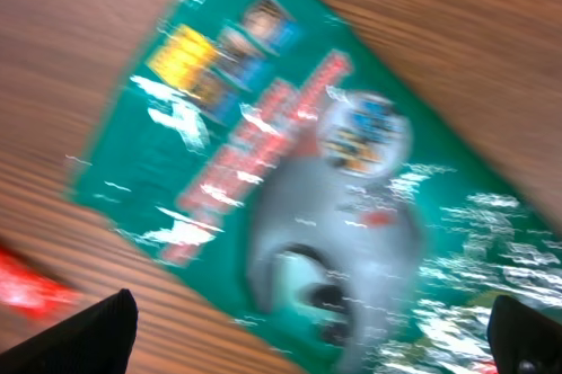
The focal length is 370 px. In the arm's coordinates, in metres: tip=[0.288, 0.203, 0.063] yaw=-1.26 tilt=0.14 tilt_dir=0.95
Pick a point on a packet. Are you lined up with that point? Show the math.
Packet: at (274, 169)
Where the gripper would land: (327, 203)
Offset right in the image ≈ -0.024 m
Offset up in the image ≈ 0.015 m
Image right, in the arm's axes = (cos(yaw), sin(yaw)) = (cos(-1.26), sin(-1.26)) = (0.306, -0.952)
Image up, in the arm's axes = (-sin(yaw), cos(yaw)) = (0.952, 0.306)
Move = offset right · image right + offset up · image up = -0.024 · (0.306, -0.952) + 0.015 · (0.952, 0.306) = (0.007, 0.027) m
New position = tip + move = (0.288, 0.203) + (0.007, 0.027) = (0.295, 0.230) m
Distance to move = √(0.007² + 0.027²) = 0.028 m
Lined up (within 0.02 m)? 0.028 ≥ 0.02, so no
